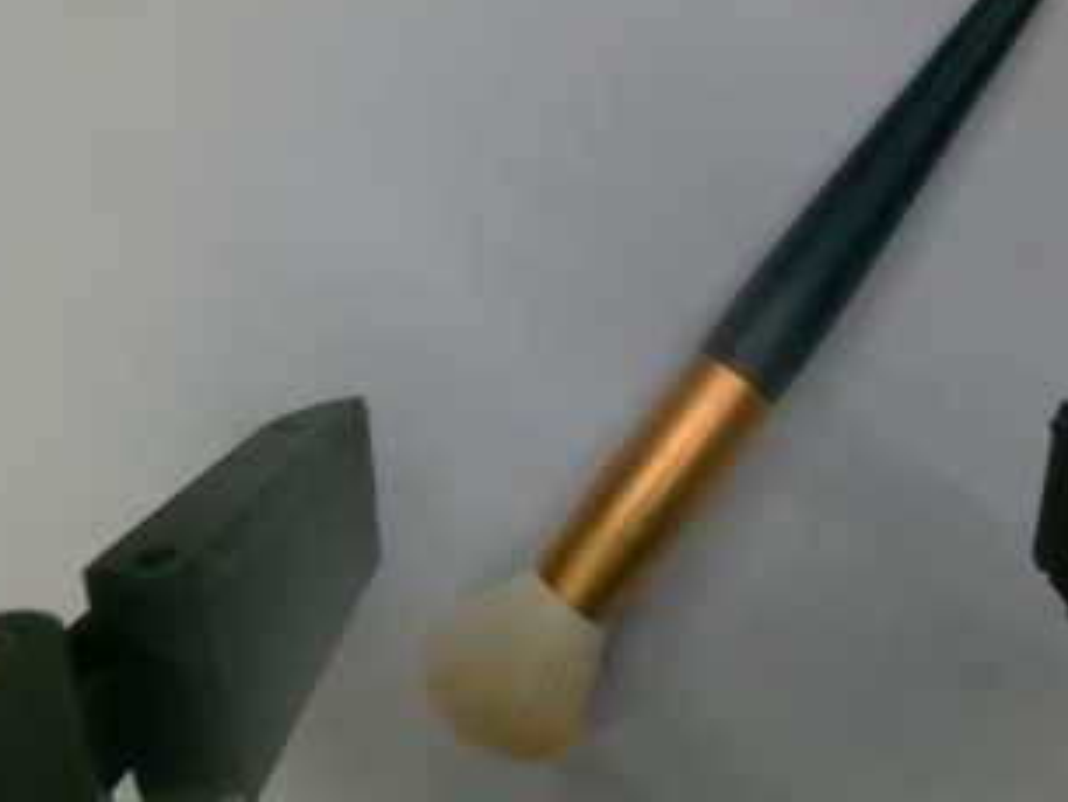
The estimated length of the gold ferrule near x=628, y=520 is 0.046 m.
A gripper closing on the gold ferrule near x=628, y=520 needs an opening of about 0.016 m.
The photo places the makeup brush near x=509, y=660 at a depth of 0.118 m.
